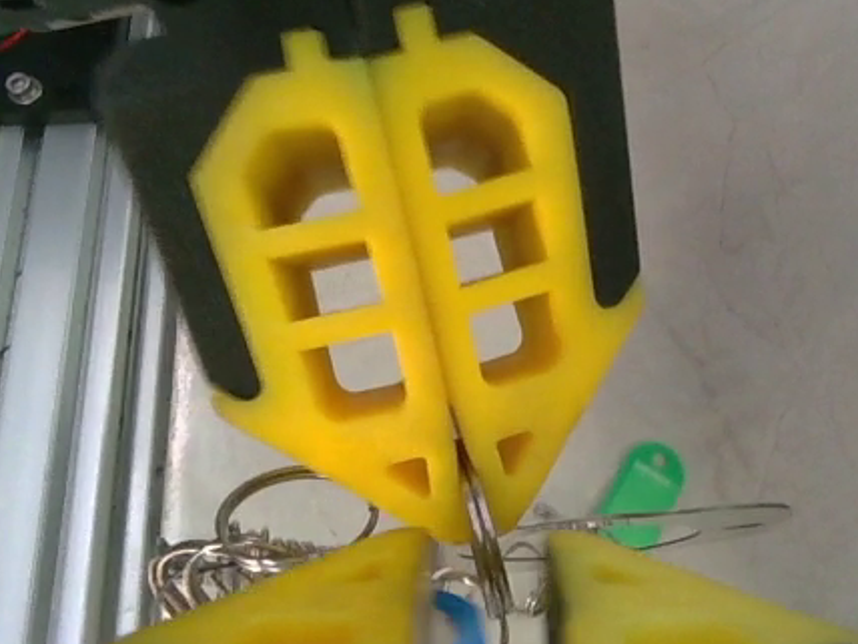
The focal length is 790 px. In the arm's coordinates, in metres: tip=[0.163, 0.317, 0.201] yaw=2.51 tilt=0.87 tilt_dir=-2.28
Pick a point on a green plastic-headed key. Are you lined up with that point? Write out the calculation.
Green plastic-headed key: pixel (644, 492)
Spot straight below the gripper: (481, 577)
Error right in the image ≈ 0.075 m
Error up in the image ≈ 0.036 m
Image right, in the arm's axes = (cos(yaw), sin(yaw)) = (cos(2.51), sin(2.51)) = (-0.807, 0.590)
Image up, in the arm's axes = (-sin(yaw), cos(yaw)) = (-0.590, -0.807)
Move = error right × image right + error up × image up = 0.075 × (-0.807, 0.590) + 0.036 × (-0.590, -0.807) = (-0.082, 0.015) m
New position = tip + move = (0.163, 0.317) + (-0.082, 0.015) = (0.081, 0.332) m
Length of the move = √((-0.082)² + 0.015²) = 0.083 m
Lined up (within 0.02 m)? 0.083 ≥ 0.02, so no
